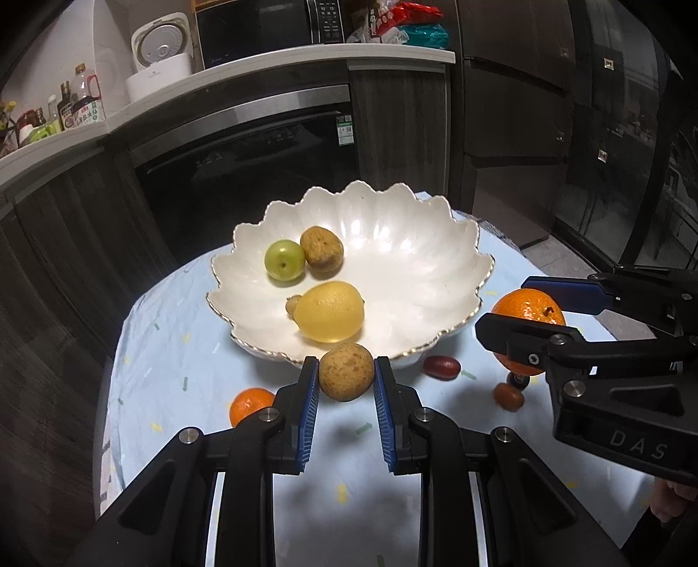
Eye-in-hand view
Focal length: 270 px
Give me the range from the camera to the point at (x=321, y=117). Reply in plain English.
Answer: The point at (x=321, y=117) sits 0.581 m from the camera.
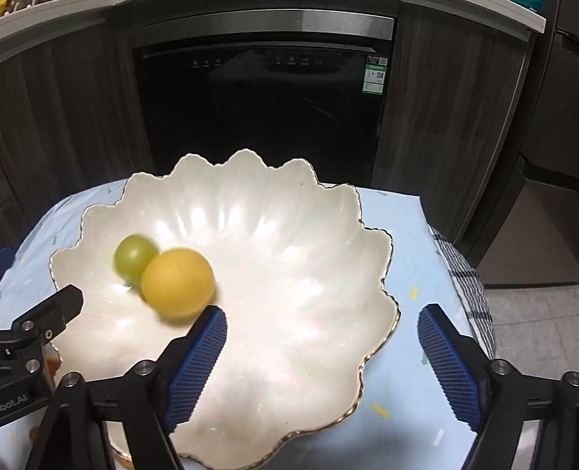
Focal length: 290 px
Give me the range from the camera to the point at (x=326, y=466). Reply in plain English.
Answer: The point at (x=326, y=466) sits 0.149 m from the camera.
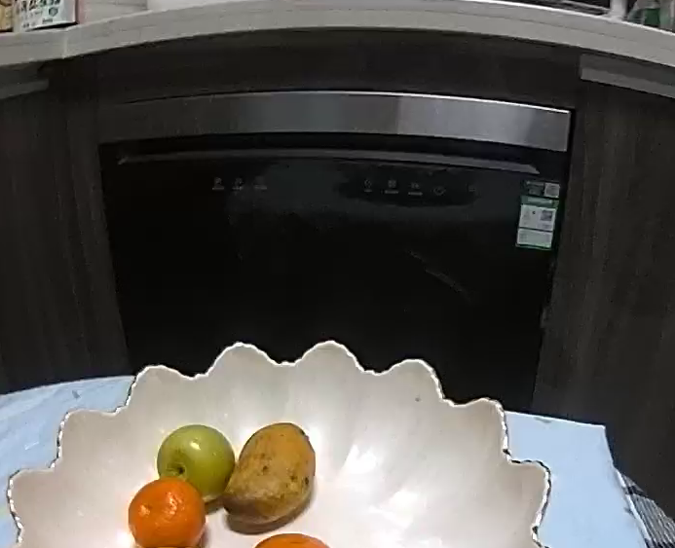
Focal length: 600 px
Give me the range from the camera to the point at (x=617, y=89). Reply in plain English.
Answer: The point at (x=617, y=89) sits 0.625 m from the camera.
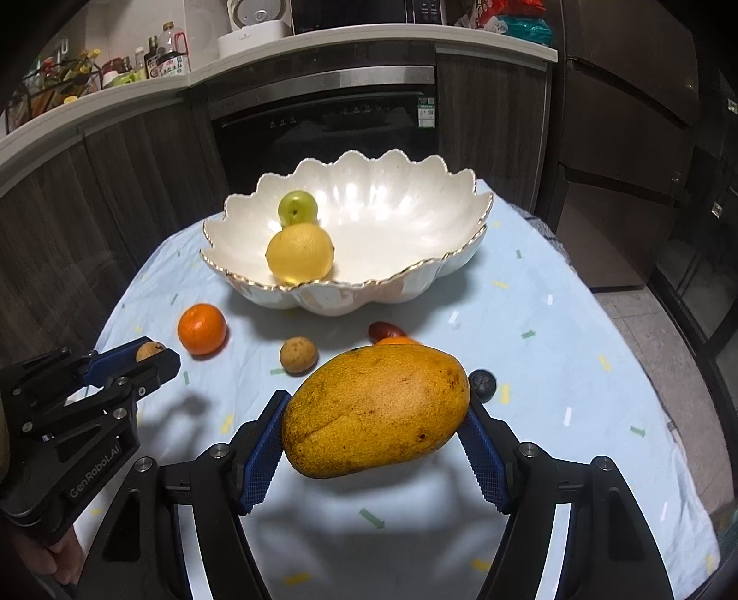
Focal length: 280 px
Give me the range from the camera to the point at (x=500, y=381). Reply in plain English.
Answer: The point at (x=500, y=381) sits 0.178 m from the camera.
